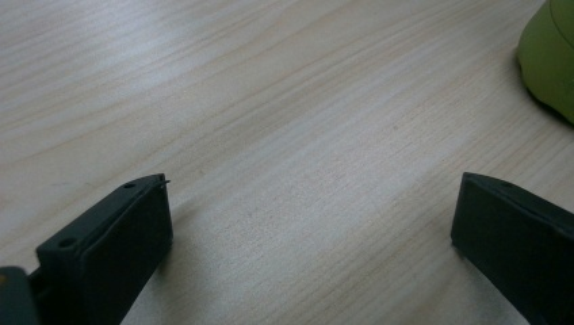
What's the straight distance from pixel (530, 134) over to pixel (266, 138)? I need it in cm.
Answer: 10.6 cm
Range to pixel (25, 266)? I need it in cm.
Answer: 9.3 cm
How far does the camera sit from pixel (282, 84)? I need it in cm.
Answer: 12.8 cm
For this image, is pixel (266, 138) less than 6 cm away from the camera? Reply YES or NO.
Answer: NO
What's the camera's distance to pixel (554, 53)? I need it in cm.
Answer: 10.9 cm
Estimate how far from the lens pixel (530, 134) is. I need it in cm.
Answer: 11.7 cm
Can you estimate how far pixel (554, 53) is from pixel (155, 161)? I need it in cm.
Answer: 15.5 cm
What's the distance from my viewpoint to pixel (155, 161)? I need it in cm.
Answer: 11.1 cm
